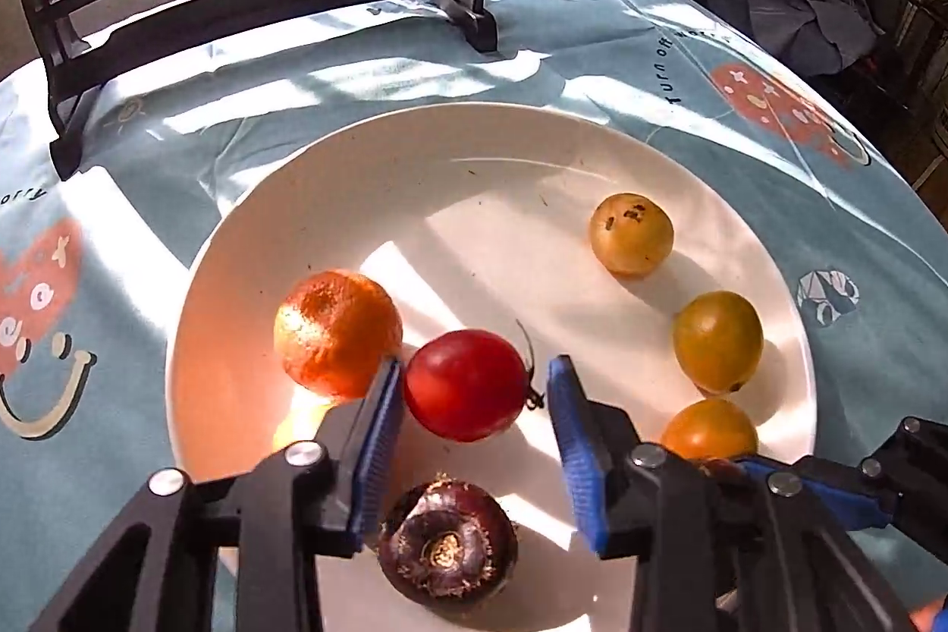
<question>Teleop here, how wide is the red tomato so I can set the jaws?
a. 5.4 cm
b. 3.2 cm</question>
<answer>b</answer>
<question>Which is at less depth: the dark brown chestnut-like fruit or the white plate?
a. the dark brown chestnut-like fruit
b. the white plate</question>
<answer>a</answer>
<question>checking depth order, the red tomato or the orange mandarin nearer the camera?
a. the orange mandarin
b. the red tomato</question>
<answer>b</answer>
